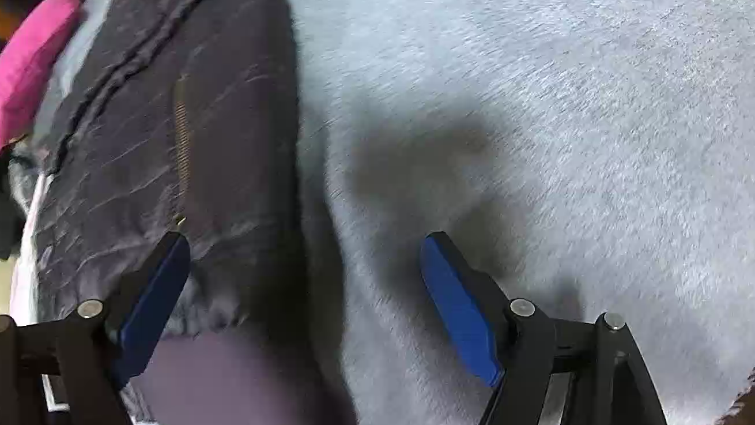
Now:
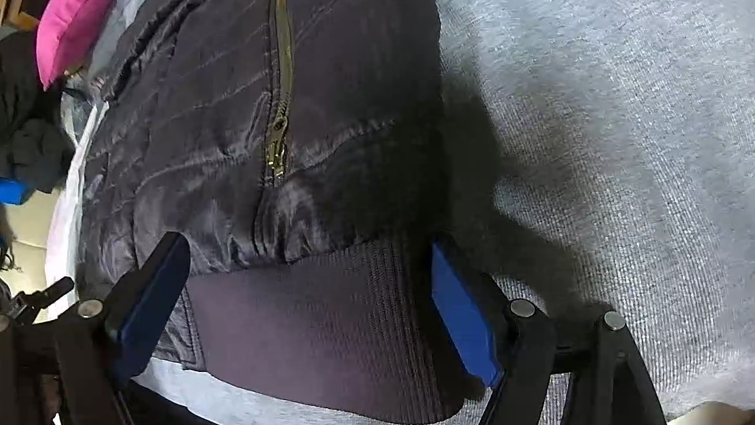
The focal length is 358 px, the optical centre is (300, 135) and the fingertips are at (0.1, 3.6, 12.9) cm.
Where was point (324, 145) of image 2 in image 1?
[211, 239]
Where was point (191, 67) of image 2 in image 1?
[112, 156]
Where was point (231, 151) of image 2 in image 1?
[147, 238]
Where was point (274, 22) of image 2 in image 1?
[175, 116]
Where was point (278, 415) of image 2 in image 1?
out of view
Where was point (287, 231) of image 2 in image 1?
[188, 311]
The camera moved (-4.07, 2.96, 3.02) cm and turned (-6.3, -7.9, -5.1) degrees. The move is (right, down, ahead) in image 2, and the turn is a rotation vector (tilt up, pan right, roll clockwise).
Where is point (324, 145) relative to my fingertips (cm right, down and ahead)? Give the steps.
In image 1: (211, 239)
Lens distortion: too large to triangulate
Estimated depth ≈ 14.0 cm
Right of the camera = (x − centre x) × depth ÷ focal length = (324 − 300) × 14.0 ÷ 358 = 0.9 cm
Down from the camera = (y − centre y) × depth ÷ focal length = (145 − 135) × 14.0 ÷ 358 = 0.4 cm
Offset = (right, down, depth) − fingertips = (0.9, 0.4, 14.0) − (0.1, 3.6, 12.9) = (0.8, -3.2, 1.1) cm
Between the fingers? no
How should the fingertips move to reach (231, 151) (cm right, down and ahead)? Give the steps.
In image 1: (147, 238)
Lens distortion: too large to triangulate
Estimated depth ≈ 18.9 cm
Right of the camera = (x − centre x) × depth ÷ focal length = (231 − 300) × 18.9 ÷ 358 = -3.6 cm
Down from the camera = (y − centre y) × depth ÷ focal length = (151 − 135) × 18.9 ÷ 358 = 0.8 cm
Offset = (right, down, depth) − fingertips = (-3.6, 0.8, 18.9) − (0.1, 3.6, 12.9) = (-3.7, -2.8, 6.0) cm
Between the fingers? no
